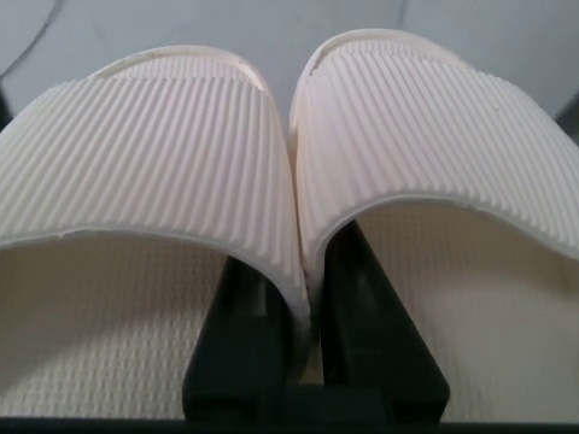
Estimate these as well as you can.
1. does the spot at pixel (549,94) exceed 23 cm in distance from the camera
Yep.
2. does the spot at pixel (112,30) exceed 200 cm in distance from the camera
Nope.
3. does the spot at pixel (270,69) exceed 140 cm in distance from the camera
Nope.
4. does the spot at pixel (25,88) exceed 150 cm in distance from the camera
Nope.
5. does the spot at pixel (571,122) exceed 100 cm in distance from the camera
Nope.
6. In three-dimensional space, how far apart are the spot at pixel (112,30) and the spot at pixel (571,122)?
~95.3 cm.
